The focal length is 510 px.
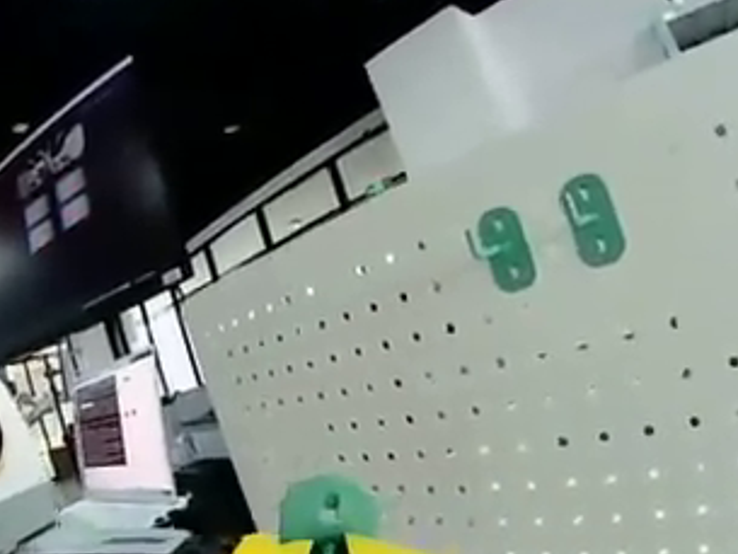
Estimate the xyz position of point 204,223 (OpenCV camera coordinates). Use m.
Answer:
(-1.643, -0.547, 4.940)

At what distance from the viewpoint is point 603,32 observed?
228.4cm

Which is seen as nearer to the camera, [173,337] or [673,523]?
[673,523]

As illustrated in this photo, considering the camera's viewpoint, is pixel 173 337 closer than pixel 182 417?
No

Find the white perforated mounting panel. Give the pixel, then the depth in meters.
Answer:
[727,434], 0.199 meters

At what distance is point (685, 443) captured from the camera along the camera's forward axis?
21.4 centimetres

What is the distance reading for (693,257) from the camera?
0.206 metres

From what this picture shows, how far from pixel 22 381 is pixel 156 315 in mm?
2032

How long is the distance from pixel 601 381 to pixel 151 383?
26.56 inches

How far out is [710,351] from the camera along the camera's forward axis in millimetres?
204

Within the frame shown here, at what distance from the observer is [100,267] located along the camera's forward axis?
0.662 meters

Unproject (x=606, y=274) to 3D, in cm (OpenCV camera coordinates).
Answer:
(11.8, -0.2, 23.6)

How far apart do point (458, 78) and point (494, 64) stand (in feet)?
0.767

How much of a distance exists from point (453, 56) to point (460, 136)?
18.70 inches

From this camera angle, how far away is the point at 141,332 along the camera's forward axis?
602.3 centimetres

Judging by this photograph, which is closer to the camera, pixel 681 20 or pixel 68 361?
pixel 681 20

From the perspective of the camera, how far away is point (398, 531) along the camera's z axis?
349 mm

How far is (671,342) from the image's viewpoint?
0.711 feet

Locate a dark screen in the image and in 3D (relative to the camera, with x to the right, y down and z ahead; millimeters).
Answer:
[61,216], at (-473, -100, 687)
